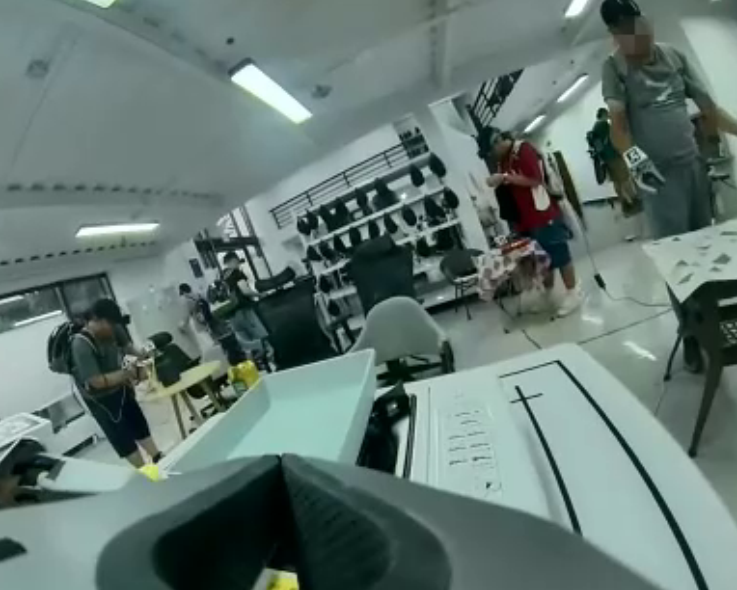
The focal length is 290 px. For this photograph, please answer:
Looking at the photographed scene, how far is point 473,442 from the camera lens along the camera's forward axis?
0.21 metres

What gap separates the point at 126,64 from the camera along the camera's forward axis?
1187 mm

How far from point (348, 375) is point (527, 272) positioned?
245.3 centimetres

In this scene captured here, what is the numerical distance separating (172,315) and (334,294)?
7.788 feet

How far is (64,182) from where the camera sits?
1698mm

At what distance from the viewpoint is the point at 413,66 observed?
2.99 m

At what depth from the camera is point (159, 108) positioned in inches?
68.98

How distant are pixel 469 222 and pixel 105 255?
5.05 meters

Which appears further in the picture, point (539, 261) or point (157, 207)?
point (157, 207)

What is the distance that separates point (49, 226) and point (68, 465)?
3859 millimetres

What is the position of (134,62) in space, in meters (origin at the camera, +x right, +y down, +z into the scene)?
(-1.365, -1.579, 1.215)

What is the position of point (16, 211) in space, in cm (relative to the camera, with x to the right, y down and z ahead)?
(-309.7, -89.4, 139.4)

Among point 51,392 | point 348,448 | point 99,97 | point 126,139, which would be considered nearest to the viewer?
point 348,448

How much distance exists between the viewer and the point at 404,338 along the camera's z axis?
124.2 cm

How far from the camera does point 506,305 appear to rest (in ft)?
9.49

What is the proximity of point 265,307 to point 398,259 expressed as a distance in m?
1.04

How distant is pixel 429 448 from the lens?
0.744 ft

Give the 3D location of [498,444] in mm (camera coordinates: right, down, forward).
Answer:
(101, 107, 204)

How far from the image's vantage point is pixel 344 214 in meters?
3.43

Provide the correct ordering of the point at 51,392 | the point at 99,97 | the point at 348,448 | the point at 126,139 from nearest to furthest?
1. the point at 348,448
2. the point at 99,97
3. the point at 126,139
4. the point at 51,392

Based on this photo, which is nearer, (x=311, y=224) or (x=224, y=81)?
(x=224, y=81)

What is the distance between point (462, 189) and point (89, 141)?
3711 millimetres
